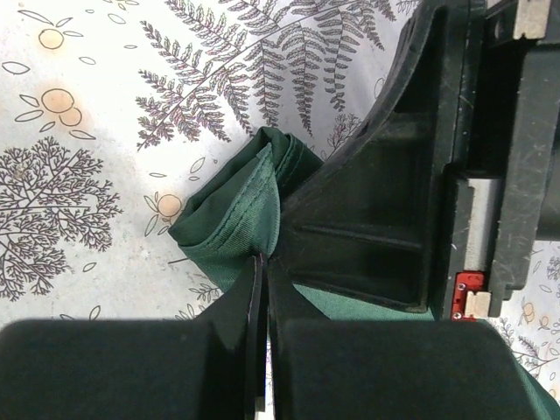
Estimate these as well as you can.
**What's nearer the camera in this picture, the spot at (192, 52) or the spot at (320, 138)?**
The spot at (192, 52)

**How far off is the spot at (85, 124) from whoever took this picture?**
15.0 centimeters

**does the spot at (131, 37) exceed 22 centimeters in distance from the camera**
No

